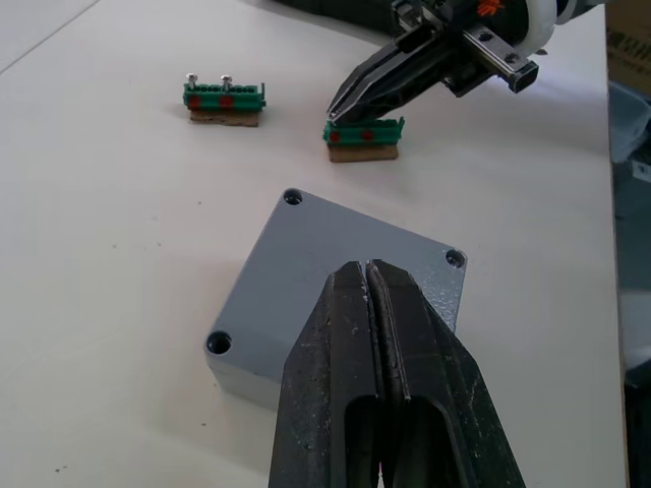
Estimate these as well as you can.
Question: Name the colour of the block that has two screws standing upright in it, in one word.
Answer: Green

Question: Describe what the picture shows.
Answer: Two black robot grippers work over a white table, one in front of a grey box and the other reaching to one of two small green blocks that hold screws.

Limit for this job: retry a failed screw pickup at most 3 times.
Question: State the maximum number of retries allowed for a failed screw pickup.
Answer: 3 times

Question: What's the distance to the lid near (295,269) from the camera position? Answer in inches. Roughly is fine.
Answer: Close to 5 inches.

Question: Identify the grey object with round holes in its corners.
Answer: It is a grey enclosure box with a lid that has screw holes at its corners.

